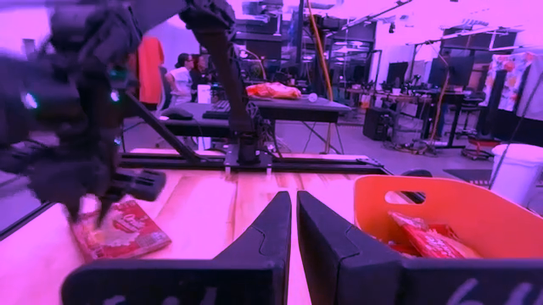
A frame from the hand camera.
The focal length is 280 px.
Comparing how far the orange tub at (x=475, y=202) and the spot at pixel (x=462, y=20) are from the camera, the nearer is the orange tub at (x=475, y=202).
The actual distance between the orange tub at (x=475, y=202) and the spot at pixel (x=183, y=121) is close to 2.9 ft.
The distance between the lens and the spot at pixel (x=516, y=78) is 11.1 ft.
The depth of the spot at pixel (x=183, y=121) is 3.3 ft.
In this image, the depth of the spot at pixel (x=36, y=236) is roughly 1.3 ft.
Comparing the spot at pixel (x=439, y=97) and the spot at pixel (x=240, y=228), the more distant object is the spot at pixel (x=439, y=97).
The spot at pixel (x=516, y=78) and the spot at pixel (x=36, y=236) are 15.3 ft apart.
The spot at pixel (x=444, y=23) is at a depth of 14.9 ft.
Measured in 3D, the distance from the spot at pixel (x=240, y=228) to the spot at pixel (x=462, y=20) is 18.1 ft.
